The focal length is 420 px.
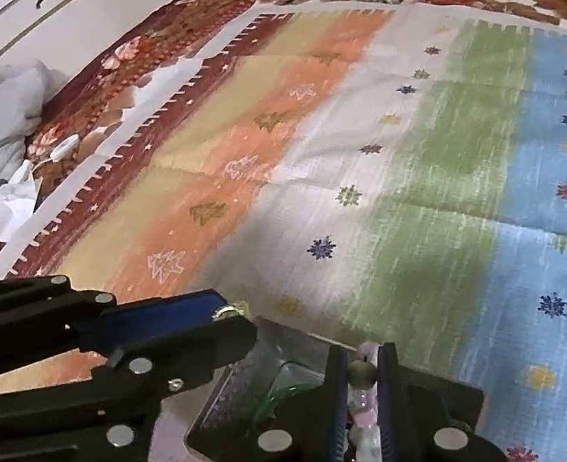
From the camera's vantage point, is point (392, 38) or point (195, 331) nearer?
point (195, 331)

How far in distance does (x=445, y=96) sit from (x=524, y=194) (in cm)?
16.9

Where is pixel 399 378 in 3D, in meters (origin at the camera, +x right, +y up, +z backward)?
(0.027, -0.036, -0.095)

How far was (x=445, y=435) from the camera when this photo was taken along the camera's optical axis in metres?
0.072

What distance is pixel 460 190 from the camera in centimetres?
34.6

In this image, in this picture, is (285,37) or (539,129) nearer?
(539,129)

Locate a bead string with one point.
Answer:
[365,411]

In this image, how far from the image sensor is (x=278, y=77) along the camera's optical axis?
1.799 feet

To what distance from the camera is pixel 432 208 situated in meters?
0.345

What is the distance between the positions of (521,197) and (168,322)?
30.7cm

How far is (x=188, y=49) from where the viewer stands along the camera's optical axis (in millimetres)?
709

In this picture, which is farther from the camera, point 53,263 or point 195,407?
point 53,263

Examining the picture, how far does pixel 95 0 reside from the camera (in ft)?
2.753

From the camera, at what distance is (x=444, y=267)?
0.307m

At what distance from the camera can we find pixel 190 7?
2.781 feet

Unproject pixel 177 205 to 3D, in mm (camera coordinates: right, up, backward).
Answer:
(-113, 28, -437)

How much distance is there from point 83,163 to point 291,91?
30.9 centimetres

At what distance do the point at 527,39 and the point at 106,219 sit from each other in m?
0.602
